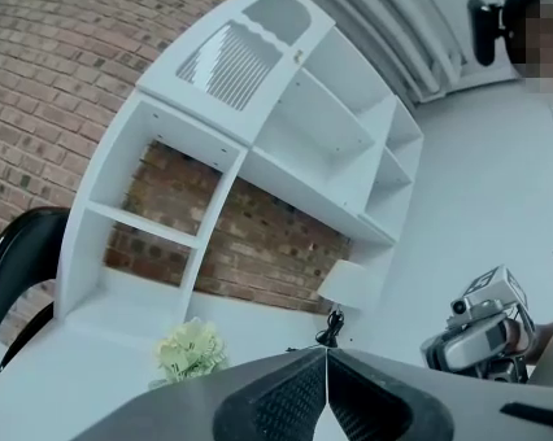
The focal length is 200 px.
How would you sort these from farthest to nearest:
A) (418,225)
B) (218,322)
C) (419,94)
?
1. (419,94)
2. (418,225)
3. (218,322)

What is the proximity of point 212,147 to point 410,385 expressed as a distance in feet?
1.777

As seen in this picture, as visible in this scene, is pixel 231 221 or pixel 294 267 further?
pixel 294 267

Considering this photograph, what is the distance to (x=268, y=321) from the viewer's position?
2.220ft

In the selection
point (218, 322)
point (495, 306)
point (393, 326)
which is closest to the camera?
point (495, 306)

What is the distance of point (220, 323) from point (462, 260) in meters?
1.075

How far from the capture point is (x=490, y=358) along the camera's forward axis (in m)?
0.073

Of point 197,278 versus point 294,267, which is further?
point 294,267

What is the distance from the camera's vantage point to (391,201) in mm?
809

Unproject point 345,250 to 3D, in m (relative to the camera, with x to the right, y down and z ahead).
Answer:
(0.355, 0.153, 0.955)

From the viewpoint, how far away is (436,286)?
715 mm

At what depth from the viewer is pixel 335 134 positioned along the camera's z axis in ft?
2.377

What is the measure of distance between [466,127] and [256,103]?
134.3 centimetres

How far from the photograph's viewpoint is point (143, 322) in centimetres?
42.6

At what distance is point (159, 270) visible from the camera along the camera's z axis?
2.061 ft

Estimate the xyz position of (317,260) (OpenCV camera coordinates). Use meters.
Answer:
(0.191, 0.186, 0.900)

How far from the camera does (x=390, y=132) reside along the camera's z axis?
89.3 cm

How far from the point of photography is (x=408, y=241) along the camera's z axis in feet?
3.141

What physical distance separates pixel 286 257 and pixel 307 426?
30.26 inches

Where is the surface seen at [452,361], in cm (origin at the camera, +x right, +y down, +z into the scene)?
(13.0, 10.4, 8.5)

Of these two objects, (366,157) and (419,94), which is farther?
(419,94)

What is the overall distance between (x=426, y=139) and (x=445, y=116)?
0.254m

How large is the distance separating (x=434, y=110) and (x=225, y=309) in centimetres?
188.4
